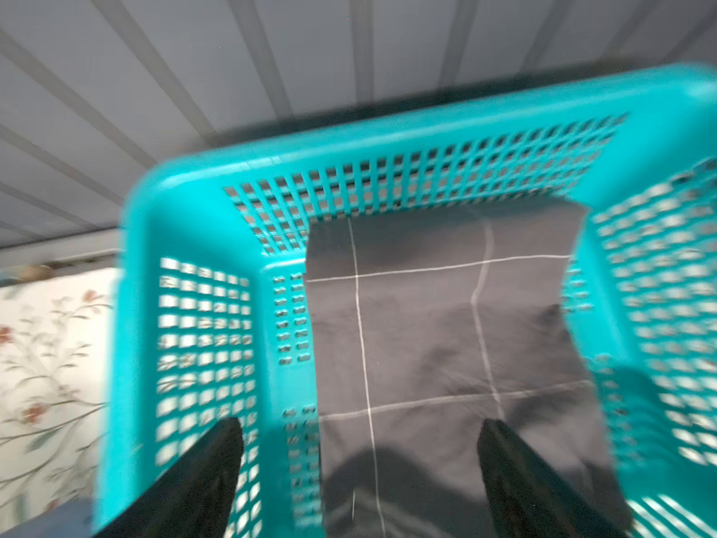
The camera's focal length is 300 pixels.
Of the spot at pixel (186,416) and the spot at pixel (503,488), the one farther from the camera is the spot at pixel (186,416).
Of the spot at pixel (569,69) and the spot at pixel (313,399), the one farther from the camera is the spot at pixel (313,399).
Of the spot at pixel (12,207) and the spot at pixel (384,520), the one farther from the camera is the spot at pixel (12,207).
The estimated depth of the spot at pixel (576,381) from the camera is 19 cm.
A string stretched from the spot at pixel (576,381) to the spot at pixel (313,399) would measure 18 cm.
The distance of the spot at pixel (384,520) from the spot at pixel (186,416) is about 13 cm.
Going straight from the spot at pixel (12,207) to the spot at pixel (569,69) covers 40 cm.
